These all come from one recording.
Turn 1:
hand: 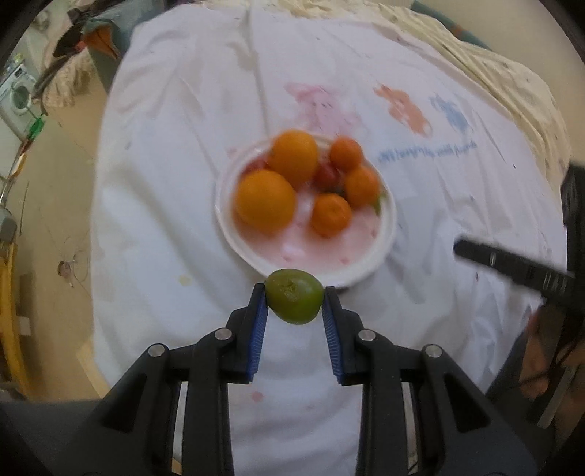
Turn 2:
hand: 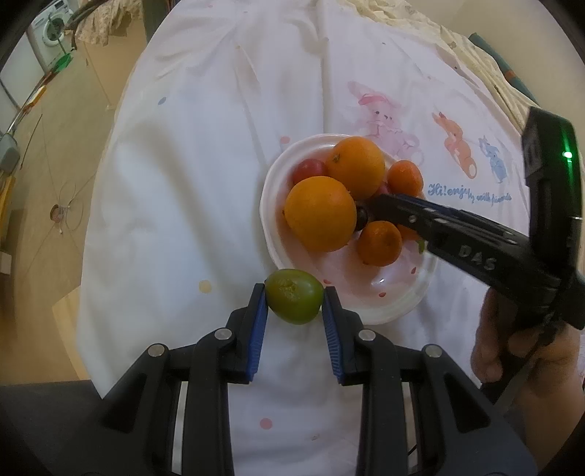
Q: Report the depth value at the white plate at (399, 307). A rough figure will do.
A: 184 millimeters
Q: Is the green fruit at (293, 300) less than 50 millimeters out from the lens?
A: No
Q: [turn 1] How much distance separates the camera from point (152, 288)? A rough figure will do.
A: 176 millimeters
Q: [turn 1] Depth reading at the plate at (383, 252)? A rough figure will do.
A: 217 millimeters
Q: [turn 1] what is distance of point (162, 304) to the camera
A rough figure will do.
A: 174 millimeters
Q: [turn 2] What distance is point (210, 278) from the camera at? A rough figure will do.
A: 163 millimeters
